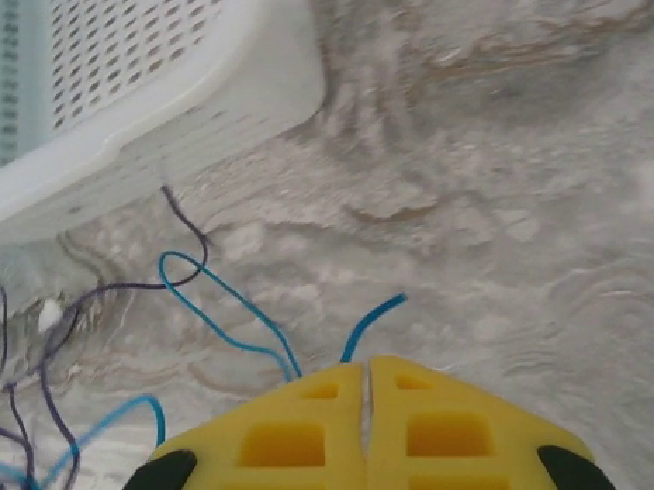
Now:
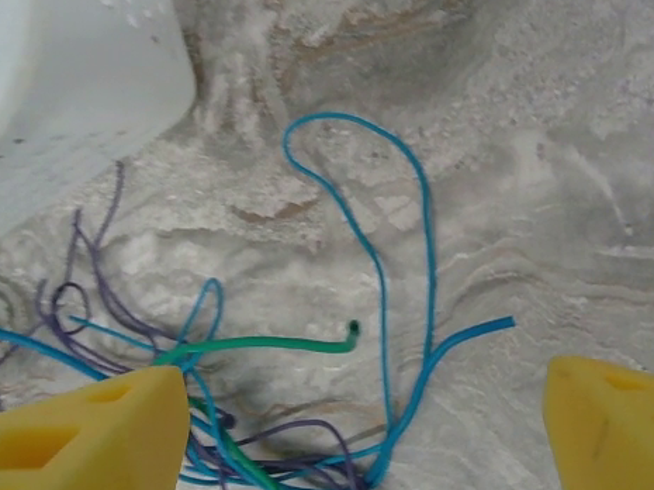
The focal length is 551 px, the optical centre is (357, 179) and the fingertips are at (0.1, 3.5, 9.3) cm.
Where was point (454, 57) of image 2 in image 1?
[585, 87]
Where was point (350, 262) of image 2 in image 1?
[463, 268]
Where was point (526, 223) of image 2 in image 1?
[647, 245]
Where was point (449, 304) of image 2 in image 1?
[563, 316]
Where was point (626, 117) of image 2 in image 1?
out of view
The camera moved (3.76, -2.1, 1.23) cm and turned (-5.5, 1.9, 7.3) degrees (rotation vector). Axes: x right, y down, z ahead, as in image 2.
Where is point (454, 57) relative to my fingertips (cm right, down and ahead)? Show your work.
In image 1: (585, 87)
Lens distortion: small
With the camera's turn undone = (585, 87) rotated by (5.5, -1.9, -7.3) degrees = (552, 6)
Disparity in x = 552 − 454 = 98 px
Pixels from centre = 552 − 357 = 195 px
Depth = (focal length × move right − pixels from centre × move ahead) / disparity = (551 × 3.76 − 195 × 1.23) / 98 = (2071.76 − 239.85) / 98 = 1831.91 / 98 = 18.7 cm
Right of the camera = (x − centre x) × depth / focal length = (454 − 357) × 18.7 / 551 = 3.3 cm
Down from the camera = (y − centre y) × depth / focal length = (57 − 179) × 18.7 / 551 = -4.1 cm
Offset = (right, down, depth) − fingertips = (3.3, -4.1, 18.7) − (0.1, 3.5, 9.3) = (3.2, -7.6, 9.4) cm
If I closed now, would that point be between the fingertips? no
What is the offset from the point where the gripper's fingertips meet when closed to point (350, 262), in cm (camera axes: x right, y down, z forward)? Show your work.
In image 1: (463, 268)
Lens distortion: small
With the camera's turn undone = (463, 268) rotated by (5.5, -1.9, -7.3) degrees = (450, 201)
Disparity in x = 450 − 350 = 100 px
Pixels from centre = 450 − 357 = 93 px
Depth = (focal length × move right − pixels from centre × move ahead) / disparity = (551 × 3.76 − 93 × 1.23) / 100 = (2071.76 − 114.39) / 100 = 1957.37 / 100 = 19.6 cm
Right of the camera = (x − centre x) × depth / focal length = (350 − 357) × 19.6 / 551 = -0.2 cm
Down from the camera = (y − centre y) × depth / focal length = (262 − 179) × 19.6 / 551 = 3.0 cm
Offset = (right, down, depth) − fingertips = (-0.2, 3.0, 19.6) − (0.1, 3.5, 9.3) = (-0.3, -0.5, 10.3) cm
If I closed now, would that point be between the fingertips? no
